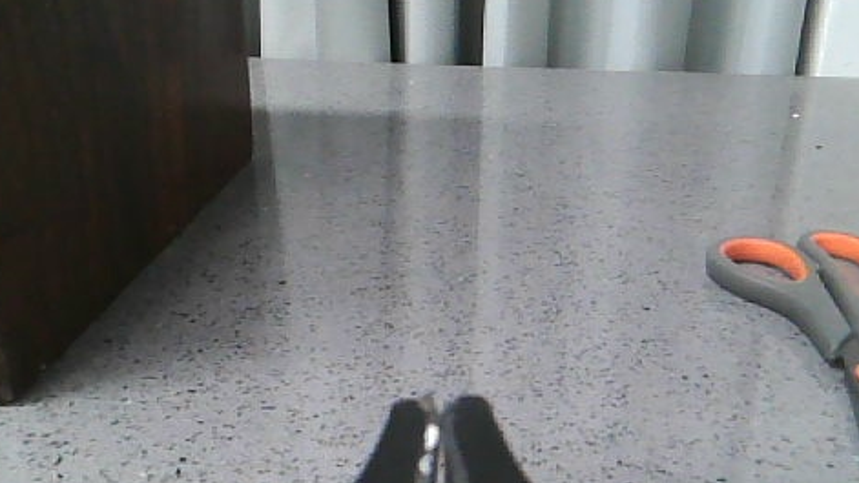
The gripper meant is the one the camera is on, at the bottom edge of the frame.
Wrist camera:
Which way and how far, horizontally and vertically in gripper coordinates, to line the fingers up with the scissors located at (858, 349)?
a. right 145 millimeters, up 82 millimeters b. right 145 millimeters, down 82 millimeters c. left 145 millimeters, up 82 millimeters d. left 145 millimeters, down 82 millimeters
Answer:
b. right 145 millimeters, down 82 millimeters
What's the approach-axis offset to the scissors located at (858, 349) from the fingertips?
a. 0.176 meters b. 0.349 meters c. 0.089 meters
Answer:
a. 0.176 meters
